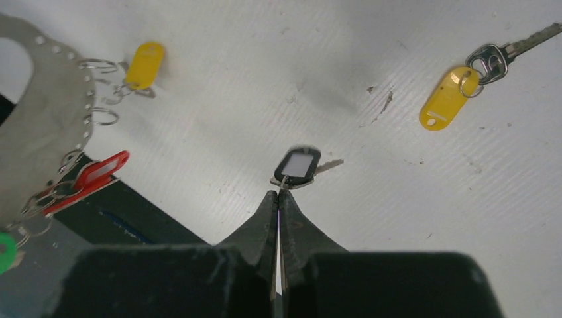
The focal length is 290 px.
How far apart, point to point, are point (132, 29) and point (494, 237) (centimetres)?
approx 35.5 centimetres
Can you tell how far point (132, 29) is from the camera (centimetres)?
I'd say 24.2 centimetres.
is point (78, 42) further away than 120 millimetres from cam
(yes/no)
Yes
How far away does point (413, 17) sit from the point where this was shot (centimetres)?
About 19.2 centimetres from the camera.
